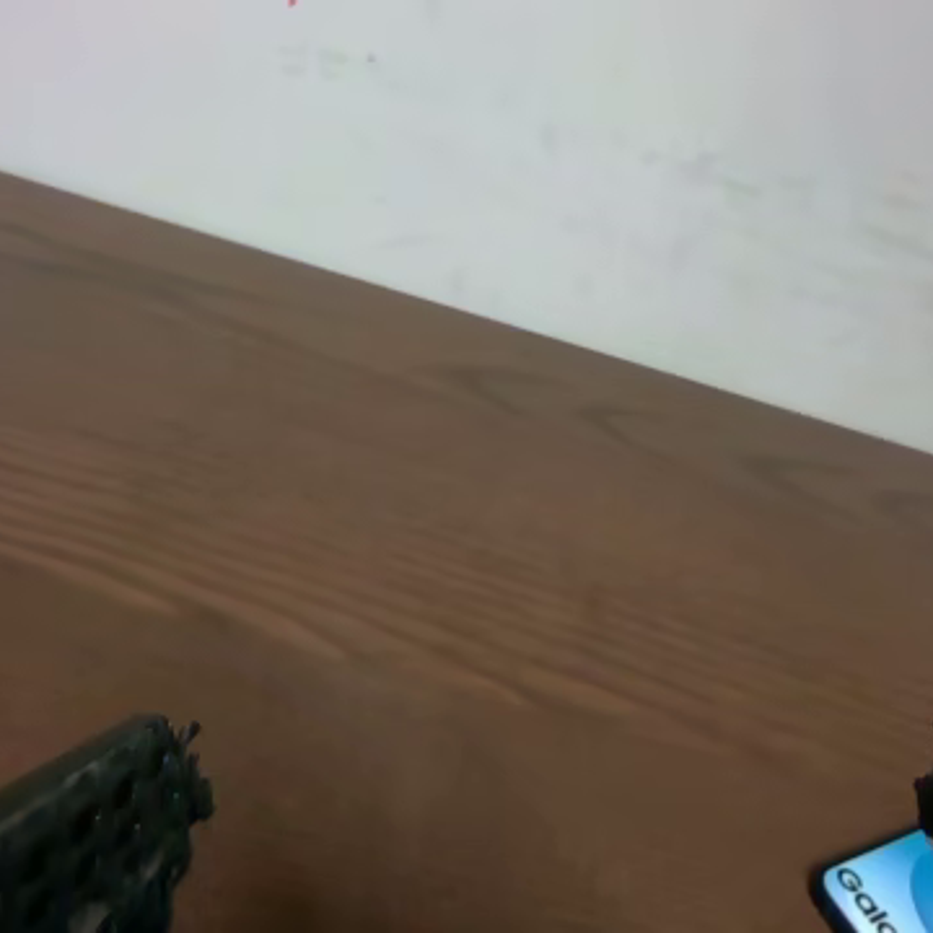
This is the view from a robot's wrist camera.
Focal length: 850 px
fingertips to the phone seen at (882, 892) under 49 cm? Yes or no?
yes

